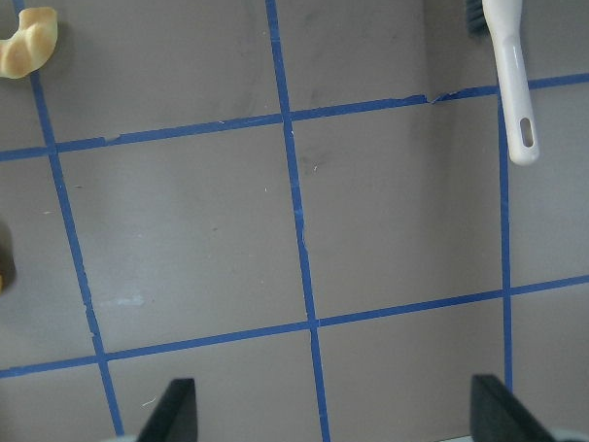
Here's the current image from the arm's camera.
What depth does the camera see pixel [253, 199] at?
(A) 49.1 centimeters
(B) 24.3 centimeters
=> A
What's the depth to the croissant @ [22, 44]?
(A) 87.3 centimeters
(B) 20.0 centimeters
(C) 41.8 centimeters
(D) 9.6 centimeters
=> C
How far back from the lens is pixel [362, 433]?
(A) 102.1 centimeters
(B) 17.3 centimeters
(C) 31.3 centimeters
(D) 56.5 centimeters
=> D
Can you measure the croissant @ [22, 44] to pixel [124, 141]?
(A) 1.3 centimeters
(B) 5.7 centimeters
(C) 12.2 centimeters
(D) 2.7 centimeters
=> C
